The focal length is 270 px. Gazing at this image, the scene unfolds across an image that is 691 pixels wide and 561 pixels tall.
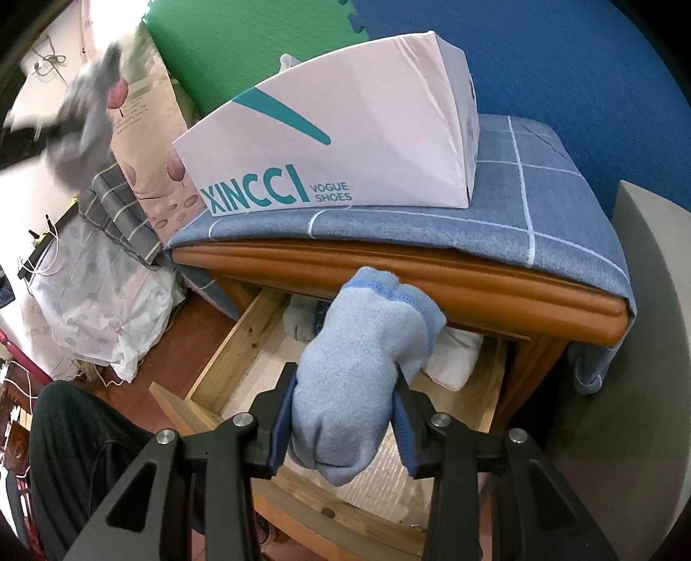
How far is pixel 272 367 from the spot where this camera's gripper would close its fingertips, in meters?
0.30

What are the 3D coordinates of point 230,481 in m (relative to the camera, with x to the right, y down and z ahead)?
(-0.028, 0.046, 0.050)

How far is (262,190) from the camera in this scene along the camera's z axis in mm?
225

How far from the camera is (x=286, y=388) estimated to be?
9.6cm

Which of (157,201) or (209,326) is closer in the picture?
(157,201)

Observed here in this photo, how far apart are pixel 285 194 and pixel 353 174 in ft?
0.24

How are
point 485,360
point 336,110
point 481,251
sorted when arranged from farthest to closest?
point 485,360
point 336,110
point 481,251

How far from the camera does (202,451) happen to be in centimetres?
6.5

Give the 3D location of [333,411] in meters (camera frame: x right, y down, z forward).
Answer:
(-0.003, 0.040, 0.088)

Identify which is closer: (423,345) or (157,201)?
(423,345)

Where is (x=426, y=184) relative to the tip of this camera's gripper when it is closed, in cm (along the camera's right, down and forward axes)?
(5.2, -10.8, 2.0)

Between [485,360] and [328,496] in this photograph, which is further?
[485,360]

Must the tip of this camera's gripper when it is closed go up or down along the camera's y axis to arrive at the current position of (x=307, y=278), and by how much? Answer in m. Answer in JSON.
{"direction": "up", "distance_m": 0.050}

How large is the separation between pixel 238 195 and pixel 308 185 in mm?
97

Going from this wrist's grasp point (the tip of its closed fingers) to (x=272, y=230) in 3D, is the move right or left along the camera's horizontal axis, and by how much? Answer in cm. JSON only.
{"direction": "left", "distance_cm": 5.1}

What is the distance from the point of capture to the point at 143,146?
1.686ft

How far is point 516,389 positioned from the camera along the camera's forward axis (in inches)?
8.28

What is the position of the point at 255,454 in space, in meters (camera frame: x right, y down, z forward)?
(-0.026, 0.047, 0.066)

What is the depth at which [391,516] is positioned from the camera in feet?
0.69

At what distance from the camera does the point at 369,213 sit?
148mm

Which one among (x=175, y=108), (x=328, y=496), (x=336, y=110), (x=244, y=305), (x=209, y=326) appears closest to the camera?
(x=336, y=110)

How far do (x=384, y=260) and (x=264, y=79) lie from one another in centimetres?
66.8

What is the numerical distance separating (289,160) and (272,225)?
0.178 feet

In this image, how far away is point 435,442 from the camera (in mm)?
70

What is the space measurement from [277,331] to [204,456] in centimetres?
38.6

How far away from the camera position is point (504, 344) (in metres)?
0.23

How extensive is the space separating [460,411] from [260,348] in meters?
0.32
